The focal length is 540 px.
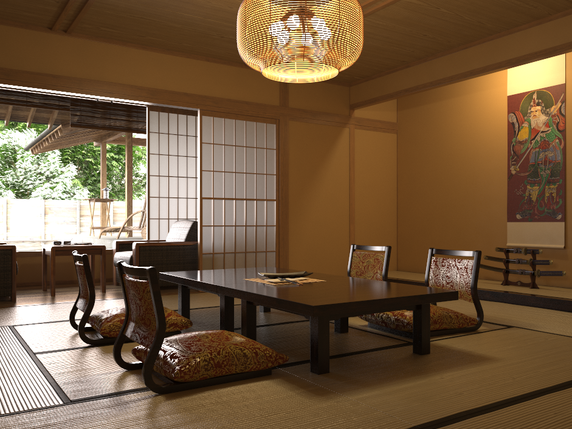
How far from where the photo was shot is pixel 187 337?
267cm

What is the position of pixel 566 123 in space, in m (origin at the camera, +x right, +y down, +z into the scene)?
(2.77, -0.90, 5.33)

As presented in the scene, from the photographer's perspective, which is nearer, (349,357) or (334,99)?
(349,357)

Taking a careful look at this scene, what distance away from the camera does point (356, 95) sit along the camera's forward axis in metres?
6.73

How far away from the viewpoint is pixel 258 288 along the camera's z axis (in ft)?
10.1

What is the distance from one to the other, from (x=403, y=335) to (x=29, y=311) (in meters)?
3.06

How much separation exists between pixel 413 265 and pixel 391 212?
0.77 meters

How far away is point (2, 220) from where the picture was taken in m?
11.6

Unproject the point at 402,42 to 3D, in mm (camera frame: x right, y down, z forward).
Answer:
(1138, -1682, 5305)

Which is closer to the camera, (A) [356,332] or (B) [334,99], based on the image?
(A) [356,332]

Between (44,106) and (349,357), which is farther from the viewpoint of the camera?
(44,106)

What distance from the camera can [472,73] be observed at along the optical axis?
5.28 meters

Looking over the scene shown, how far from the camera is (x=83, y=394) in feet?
7.51

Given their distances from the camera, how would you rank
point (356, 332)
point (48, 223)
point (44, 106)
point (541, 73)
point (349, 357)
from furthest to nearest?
point (48, 223)
point (44, 106)
point (541, 73)
point (356, 332)
point (349, 357)

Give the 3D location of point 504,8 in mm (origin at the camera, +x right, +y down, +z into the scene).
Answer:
(1799, -1696, 4466)

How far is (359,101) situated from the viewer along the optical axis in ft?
21.9

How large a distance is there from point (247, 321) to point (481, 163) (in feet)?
13.3

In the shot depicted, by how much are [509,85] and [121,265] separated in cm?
486

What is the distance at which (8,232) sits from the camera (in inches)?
459

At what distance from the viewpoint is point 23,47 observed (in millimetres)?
4797

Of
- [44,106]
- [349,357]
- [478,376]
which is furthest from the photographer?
[44,106]

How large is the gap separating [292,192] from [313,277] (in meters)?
2.75

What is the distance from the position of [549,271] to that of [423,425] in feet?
12.4
